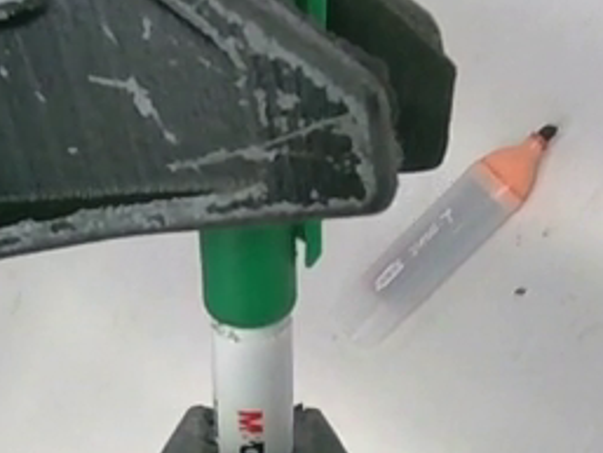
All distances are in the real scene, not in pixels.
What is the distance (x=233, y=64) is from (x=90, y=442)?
0.357 m

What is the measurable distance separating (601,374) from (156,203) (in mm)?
234

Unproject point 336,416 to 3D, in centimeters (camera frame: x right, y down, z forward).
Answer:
(1.3, 7.2, 33.8)

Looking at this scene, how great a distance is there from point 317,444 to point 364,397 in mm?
218

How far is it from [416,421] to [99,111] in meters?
0.253

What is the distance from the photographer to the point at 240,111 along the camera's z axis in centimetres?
8.2

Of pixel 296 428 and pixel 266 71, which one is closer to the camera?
pixel 266 71

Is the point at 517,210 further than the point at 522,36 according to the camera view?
No

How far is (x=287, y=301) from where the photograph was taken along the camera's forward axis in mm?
104

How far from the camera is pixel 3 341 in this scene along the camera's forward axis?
471mm

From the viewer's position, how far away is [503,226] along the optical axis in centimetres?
32.9

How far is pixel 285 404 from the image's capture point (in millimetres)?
111

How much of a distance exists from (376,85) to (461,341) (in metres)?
0.251

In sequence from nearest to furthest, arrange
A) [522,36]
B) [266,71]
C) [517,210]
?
[266,71] → [517,210] → [522,36]

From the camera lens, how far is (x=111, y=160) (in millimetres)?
88

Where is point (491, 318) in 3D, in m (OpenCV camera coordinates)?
(0.066, 0.032, 0.319)

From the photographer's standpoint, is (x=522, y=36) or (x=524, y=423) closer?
(x=524, y=423)

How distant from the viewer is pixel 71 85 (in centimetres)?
8.6

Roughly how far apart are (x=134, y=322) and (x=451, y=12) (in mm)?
193

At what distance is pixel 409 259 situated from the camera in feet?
1.081

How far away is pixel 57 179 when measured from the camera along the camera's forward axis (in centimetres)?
9.1

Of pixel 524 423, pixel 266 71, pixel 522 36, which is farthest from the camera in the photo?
pixel 522 36

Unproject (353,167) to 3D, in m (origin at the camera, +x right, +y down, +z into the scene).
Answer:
(0.004, -0.005, 0.082)
